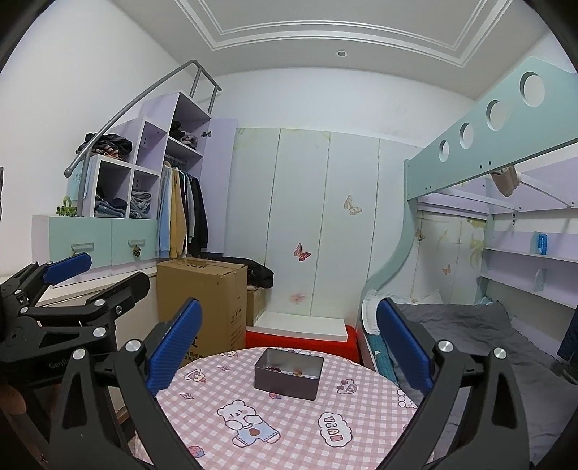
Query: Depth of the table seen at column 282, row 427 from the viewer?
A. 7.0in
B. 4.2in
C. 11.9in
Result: C
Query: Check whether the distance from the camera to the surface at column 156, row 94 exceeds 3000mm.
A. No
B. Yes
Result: A
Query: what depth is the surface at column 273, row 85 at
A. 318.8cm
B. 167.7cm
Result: B
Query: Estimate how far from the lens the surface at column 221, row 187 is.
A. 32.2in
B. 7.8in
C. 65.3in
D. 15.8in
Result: C
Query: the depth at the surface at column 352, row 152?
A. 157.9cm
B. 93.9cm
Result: A
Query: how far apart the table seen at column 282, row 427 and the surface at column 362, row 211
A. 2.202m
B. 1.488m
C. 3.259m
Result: B
